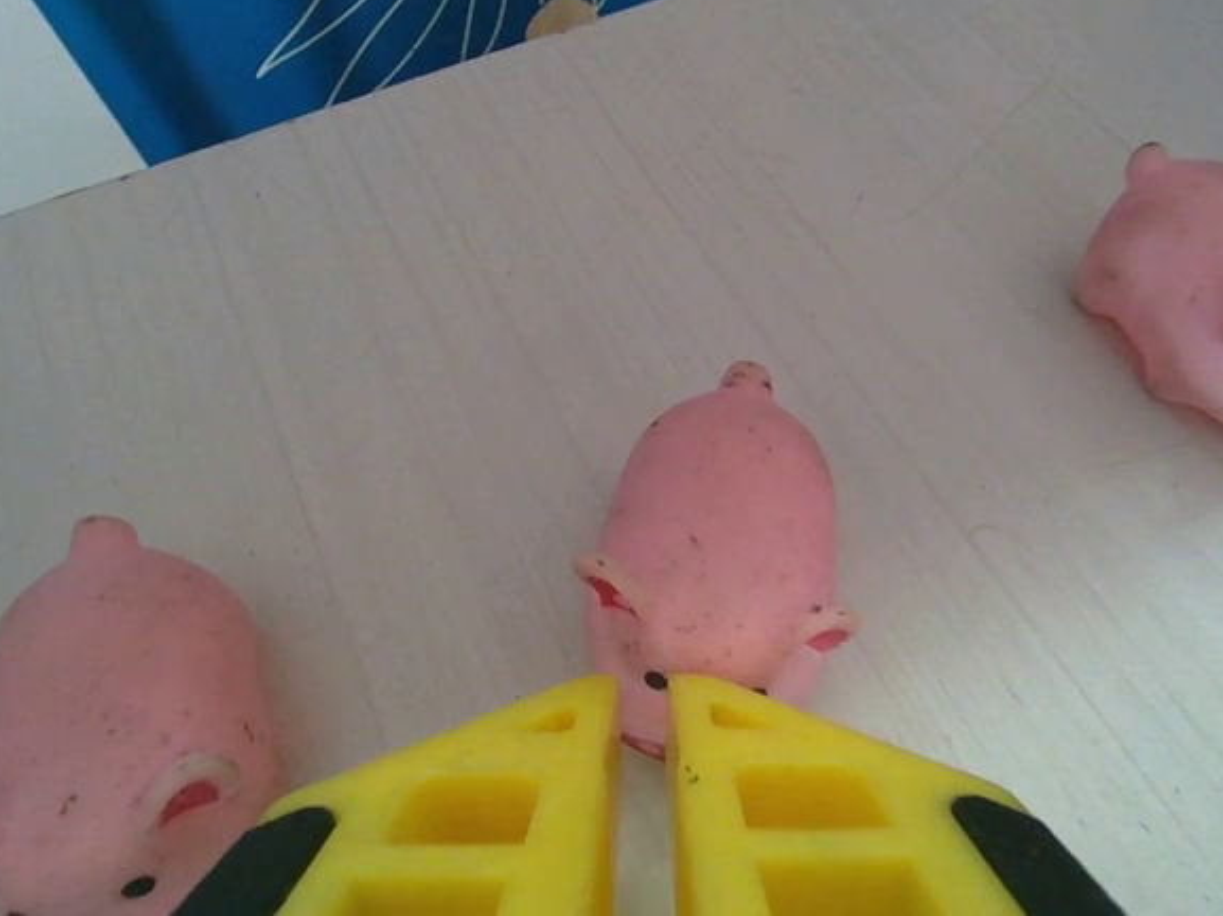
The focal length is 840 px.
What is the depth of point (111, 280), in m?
0.148
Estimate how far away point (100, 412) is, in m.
0.135
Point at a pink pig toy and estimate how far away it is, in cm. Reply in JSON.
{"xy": [706, 575], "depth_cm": 9.6}
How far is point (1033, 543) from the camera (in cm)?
12.4
